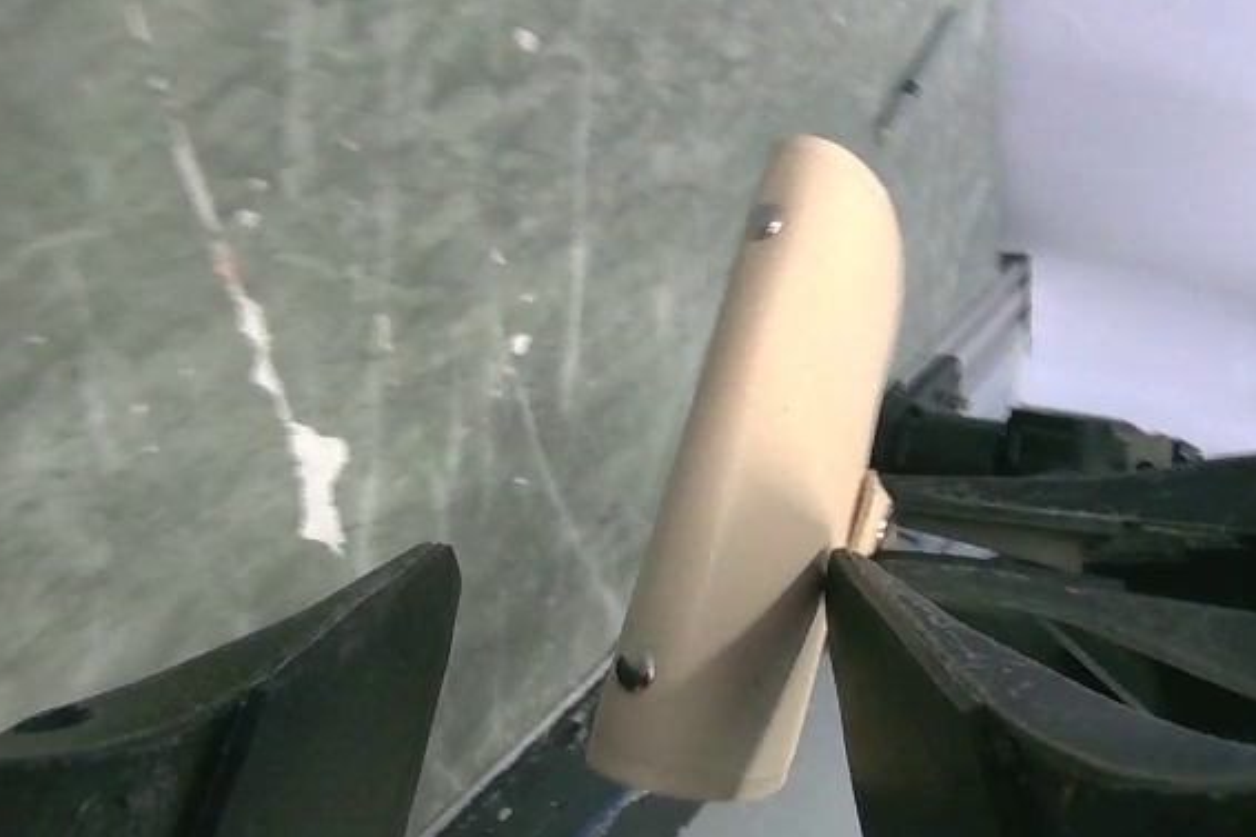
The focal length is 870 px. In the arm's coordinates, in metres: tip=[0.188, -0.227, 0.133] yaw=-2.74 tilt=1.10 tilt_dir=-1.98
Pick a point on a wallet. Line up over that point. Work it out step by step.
Wallet: at (775, 454)
Spot straight below the gripper: (277, 472)
Error right in the image ≈ 0.000 m
Error up in the image ≈ 0.022 m
Image right, in the arm's axes = (cos(yaw), sin(yaw)) = (cos(-2.74), sin(-2.74)) = (-0.920, -0.391)
Image up, in the arm's axes = (-sin(yaw), cos(yaw)) = (0.391, -0.920)
Move = error right × image right + error up × image up = 0.000 × (-0.920, -0.391) + 0.022 × (0.391, -0.920) = (0.009, -0.020) m
Target = tip + move = (0.188, -0.227) + (0.009, -0.020) = (0.197, -0.247) m
Distance to move = √(0.009² + (-0.020)²) = 0.022 m
Already lined up (within 0.02 m)? 0.022 ≥ 0.02, so no
